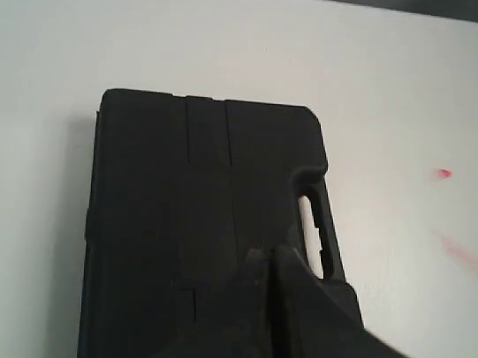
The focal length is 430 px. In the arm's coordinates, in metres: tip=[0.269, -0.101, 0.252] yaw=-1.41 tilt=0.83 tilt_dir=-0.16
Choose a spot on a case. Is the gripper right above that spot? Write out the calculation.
Case: pixel (190, 219)
Going straight down, the gripper lands at: (158, 348)
Gap right in the picture ≈ 0.008 m
Gap up in the picture ≈ 0.093 m
Picture right, in the arm's axes = (cos(yaw), sin(yaw)) = (cos(-1.41), sin(-1.41)) = (0.160, -0.987)
Picture up, in the arm's axes = (-sin(yaw), cos(yaw)) = (0.987, 0.160)
Move = gap right × picture right + gap up × picture up = 0.008 × (0.160, -0.987) + 0.093 × (0.987, 0.160) = (0.093, 0.007) m
Target = tip + move = (0.269, -0.101) + (0.093, 0.007) = (0.362, -0.094) m
Length of the move = √(0.093² + 0.007²) = 0.093 m
Lined up (within 0.02 m)? 0.093 ≥ 0.02, so no
